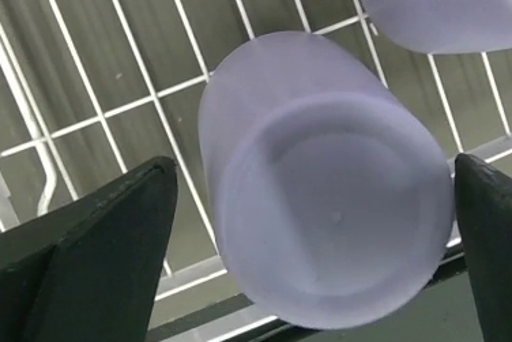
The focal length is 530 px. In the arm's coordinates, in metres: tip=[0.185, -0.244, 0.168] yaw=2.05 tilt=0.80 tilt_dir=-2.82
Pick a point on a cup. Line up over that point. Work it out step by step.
Cup: at (331, 188)
Spot straight below the gripper: (312, 168)
Error right in the picture ~ 0.001 m
Error up in the picture ~ 0.000 m
Picture right, in the arm's axes = (cos(yaw), sin(yaw)) = (cos(2.05), sin(2.05)) = (-0.461, 0.887)
Picture up, in the arm's axes = (-sin(yaw), cos(yaw)) = (-0.887, -0.461)
Move = error right * picture right + error up * picture up = 0.001 * (-0.461, 0.887) + 0.000 * (-0.887, -0.461) = (0.000, 0.001) m
Goal = tip + move = (0.185, -0.244) + (0.000, 0.001) = (0.185, -0.243) m
Length of the move = sqrt(0.000**2 + 0.001**2) = 0.001 m
Lined up before the move (within 0.02 m)? 0.001 < 0.02, so yes
